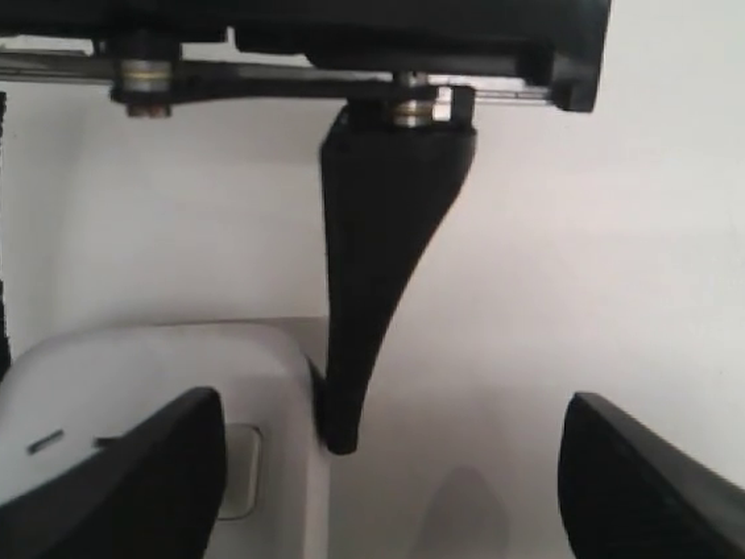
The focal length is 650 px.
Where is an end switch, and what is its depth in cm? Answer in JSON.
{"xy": [243, 472], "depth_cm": 12.8}
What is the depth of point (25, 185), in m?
0.195
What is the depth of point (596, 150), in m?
0.186
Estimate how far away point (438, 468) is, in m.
0.152
